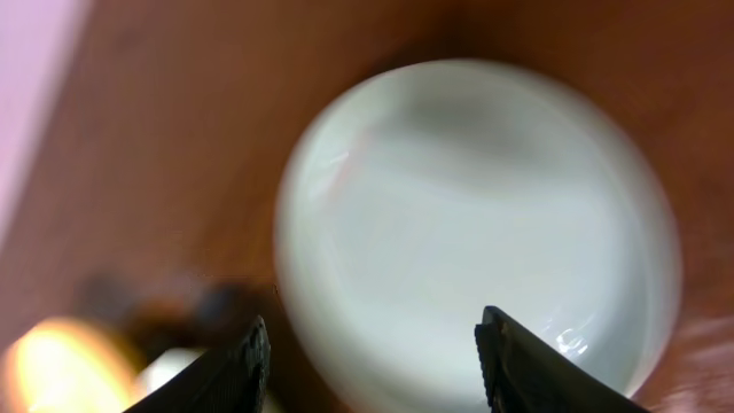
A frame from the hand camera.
Say which is more distant from the camera: the spot at pixel (x=235, y=133) or the spot at pixel (x=385, y=152). Answer in a sentence.
The farther one is the spot at pixel (x=235, y=133).
I'm wondering how far the spot at pixel (x=166, y=209) is from the spot at pixel (x=235, y=133). (in inches) A rough figure will do. Answer in a sentence.
My estimate is 4 in.
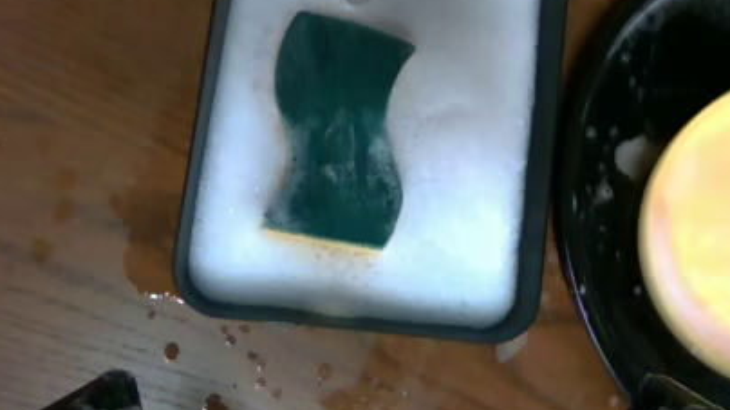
I'm wondering how far the spot at pixel (x=636, y=304) is from the spot at pixel (x=510, y=237). (in inches) A rough figure will do. Answer in a sentence.
My estimate is 4 in.
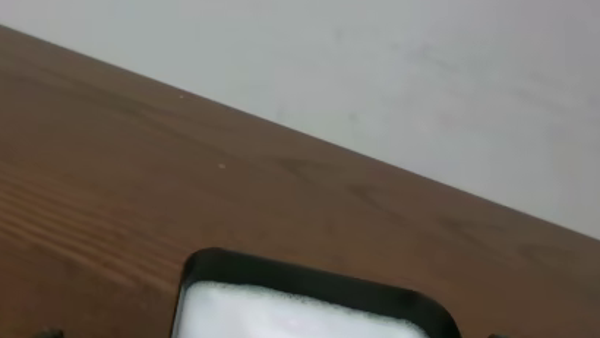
I'm wondering how far the spot at pixel (x=34, y=72) is from the spot at pixel (x=558, y=287). (in inches) A rough figure will do. Answer in a sentence.
My estimate is 24 in.
